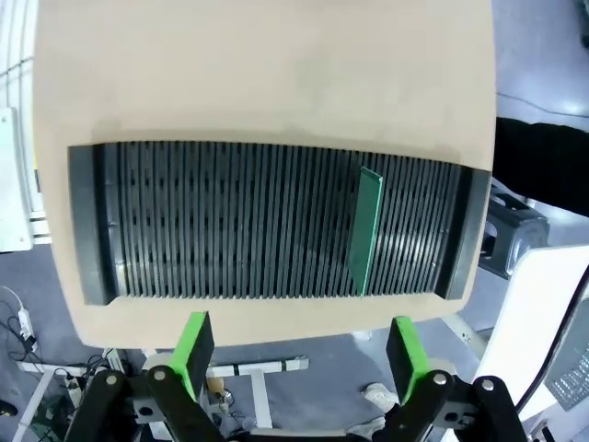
[request] What's the distance to the black rack at pixel <229, 221> from the camera position in cm? Answer in a sentence.
[reply] The camera is separated from the black rack at pixel <229, 221> by 34.5 centimeters.
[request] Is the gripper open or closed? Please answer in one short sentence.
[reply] The gripper is open.
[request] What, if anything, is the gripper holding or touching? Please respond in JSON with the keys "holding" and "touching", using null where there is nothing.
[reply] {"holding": null, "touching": null}
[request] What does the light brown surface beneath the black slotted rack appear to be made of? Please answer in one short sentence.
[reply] It appears to be made of cardboard or a similar wood-based board.
